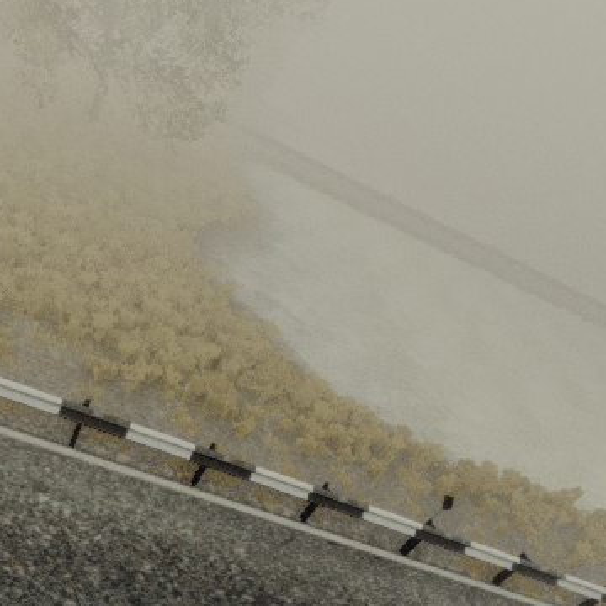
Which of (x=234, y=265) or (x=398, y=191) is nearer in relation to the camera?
(x=234, y=265)

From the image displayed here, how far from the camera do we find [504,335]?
29109 millimetres

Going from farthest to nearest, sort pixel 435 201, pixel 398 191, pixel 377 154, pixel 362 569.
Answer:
pixel 377 154, pixel 435 201, pixel 398 191, pixel 362 569

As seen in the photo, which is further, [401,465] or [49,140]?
[49,140]

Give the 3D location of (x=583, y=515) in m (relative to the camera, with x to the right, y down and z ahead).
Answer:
(6.77, 5.28, 13.53)

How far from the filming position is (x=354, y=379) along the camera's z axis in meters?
15.5

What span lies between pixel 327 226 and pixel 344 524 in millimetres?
22452

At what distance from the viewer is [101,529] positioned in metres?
6.42

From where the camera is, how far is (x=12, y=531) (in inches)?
226

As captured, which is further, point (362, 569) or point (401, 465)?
point (401, 465)

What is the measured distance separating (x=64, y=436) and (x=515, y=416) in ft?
54.0

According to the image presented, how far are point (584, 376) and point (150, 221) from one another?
2413cm

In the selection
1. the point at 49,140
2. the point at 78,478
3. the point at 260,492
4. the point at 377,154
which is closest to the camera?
the point at 78,478

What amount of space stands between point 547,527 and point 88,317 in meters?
11.3

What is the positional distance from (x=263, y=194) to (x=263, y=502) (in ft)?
72.9

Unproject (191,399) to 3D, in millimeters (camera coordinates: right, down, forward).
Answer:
(-2196, 1901, 10159)

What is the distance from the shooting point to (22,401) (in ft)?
22.9

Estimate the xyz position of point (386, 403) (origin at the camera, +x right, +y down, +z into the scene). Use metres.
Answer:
(2.27, 2.87, 15.25)

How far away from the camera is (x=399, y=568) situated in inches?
345

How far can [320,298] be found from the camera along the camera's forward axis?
19980mm
